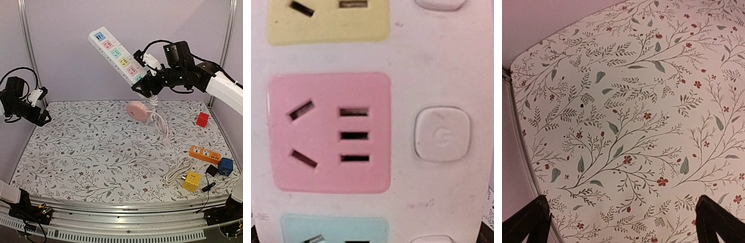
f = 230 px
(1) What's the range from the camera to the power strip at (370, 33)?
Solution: 5.8 centimeters.
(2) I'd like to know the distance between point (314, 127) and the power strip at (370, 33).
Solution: 2.9 centimeters.
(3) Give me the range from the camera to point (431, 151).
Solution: 6.3 centimeters.
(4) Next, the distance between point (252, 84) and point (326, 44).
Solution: 2.4 centimeters.
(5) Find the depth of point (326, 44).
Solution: 5.8 centimeters.
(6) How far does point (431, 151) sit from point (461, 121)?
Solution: 1.2 centimeters.
